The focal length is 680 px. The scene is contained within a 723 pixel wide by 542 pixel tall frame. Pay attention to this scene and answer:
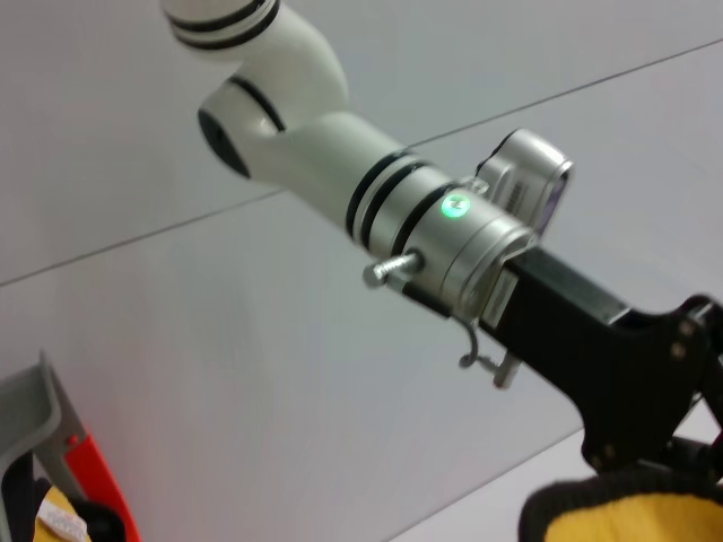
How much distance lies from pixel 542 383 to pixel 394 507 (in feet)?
0.687

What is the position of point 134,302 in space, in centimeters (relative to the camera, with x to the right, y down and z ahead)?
(-18.8, 2.4, 55.1)

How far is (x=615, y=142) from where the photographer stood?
2.424 ft

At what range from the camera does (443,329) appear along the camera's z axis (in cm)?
68.4

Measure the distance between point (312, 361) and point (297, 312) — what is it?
0.051 meters

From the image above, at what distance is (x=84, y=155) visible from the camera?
0.512 metres

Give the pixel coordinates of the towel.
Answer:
[615,513]

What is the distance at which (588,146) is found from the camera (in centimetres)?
72.4

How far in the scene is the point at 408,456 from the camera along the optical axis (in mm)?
702

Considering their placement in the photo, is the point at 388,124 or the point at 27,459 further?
the point at 388,124

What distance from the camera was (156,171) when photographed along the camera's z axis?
53.5 cm

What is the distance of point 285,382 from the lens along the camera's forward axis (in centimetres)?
62.3

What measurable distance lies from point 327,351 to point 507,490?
0.267 m

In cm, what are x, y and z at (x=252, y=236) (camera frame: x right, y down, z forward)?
(-9.9, -3.1, 58.0)

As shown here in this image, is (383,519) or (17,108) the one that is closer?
(17,108)

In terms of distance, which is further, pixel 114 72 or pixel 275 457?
pixel 275 457

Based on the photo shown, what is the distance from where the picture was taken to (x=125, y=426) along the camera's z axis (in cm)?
57.0

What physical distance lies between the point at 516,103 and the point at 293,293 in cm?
28.4
